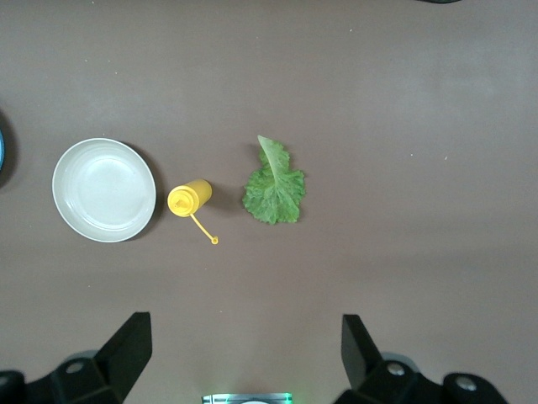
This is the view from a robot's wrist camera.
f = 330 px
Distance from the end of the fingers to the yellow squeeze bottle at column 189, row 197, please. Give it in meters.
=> 0.346 meters.
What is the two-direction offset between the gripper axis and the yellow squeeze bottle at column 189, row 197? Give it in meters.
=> Left by 0.107 meters, up by 0.031 meters.
